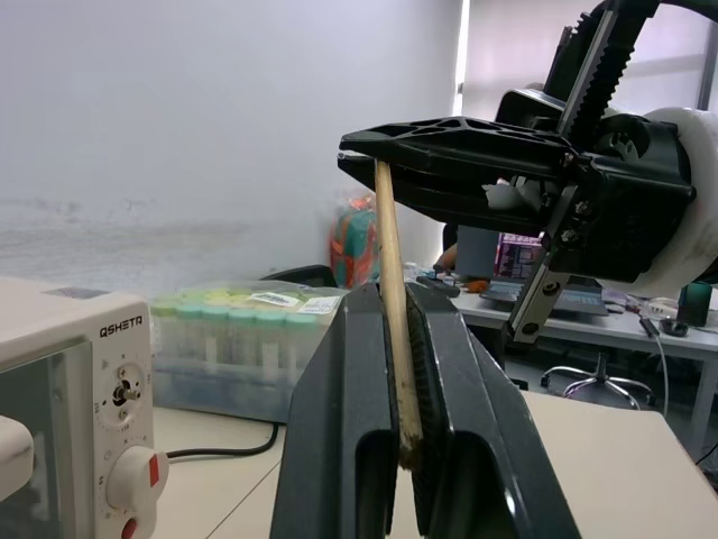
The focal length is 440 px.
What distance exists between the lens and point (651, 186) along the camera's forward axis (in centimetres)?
12.6

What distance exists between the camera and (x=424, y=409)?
0.216ft

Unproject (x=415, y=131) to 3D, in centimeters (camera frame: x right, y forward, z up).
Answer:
(1.8, 13.0, 4.1)

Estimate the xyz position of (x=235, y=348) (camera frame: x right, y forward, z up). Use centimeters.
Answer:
(-14.0, 52.1, -9.3)

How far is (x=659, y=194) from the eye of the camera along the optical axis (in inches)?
4.96

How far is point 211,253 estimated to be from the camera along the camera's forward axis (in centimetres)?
91.1

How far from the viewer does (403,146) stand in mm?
125

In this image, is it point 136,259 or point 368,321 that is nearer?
point 368,321

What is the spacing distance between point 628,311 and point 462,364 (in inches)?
63.11

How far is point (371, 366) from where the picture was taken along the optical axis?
0.065 meters

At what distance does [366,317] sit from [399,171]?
71mm

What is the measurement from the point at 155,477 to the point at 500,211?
0.272 metres

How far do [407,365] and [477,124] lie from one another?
9.2cm

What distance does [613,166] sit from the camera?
12.6 centimetres

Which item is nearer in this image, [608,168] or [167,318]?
[608,168]

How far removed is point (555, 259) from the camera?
0.143 metres

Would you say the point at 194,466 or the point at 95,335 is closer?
the point at 95,335

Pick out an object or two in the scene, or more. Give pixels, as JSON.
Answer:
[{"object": "bright window", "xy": [511, 46]}, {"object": "office chair", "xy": [600, 377]}]
